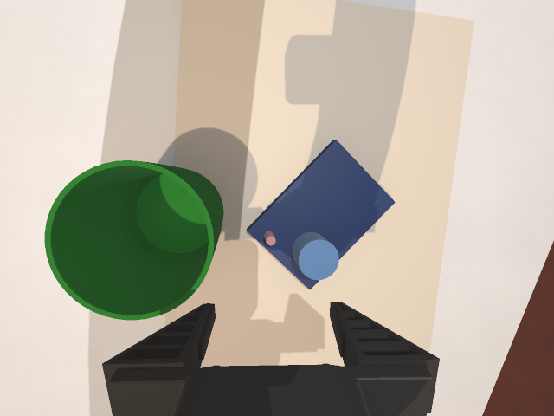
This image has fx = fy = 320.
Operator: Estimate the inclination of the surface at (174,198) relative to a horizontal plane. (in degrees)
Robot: roughly 0 deg
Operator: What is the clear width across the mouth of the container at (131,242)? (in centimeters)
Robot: roughly 6.6 centimetres
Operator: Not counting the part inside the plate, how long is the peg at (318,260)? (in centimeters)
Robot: roughly 3.0 centimetres
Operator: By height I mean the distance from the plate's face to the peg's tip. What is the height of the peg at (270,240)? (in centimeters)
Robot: roughly 1.9 centimetres
